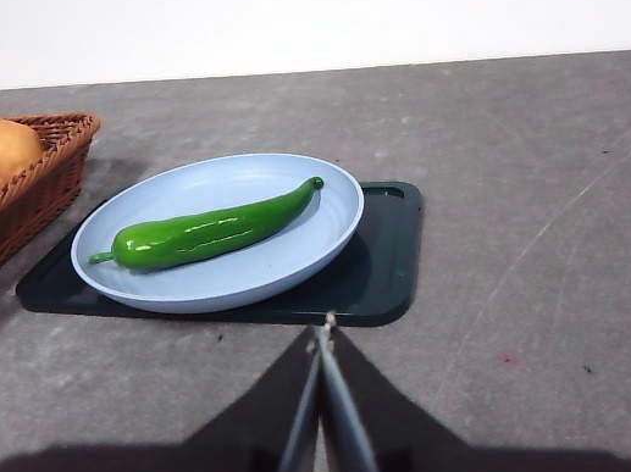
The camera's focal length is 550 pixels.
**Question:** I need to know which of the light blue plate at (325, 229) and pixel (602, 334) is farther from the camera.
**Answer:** light blue plate at (325, 229)

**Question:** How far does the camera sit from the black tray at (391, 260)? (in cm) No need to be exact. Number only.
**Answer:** 36

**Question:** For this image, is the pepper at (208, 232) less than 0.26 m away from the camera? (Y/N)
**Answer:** N

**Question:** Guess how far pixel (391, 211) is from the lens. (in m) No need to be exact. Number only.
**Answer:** 0.41

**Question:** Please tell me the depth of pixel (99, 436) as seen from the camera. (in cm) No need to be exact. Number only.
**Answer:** 27

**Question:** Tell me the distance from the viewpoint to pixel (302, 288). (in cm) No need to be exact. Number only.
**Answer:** 34

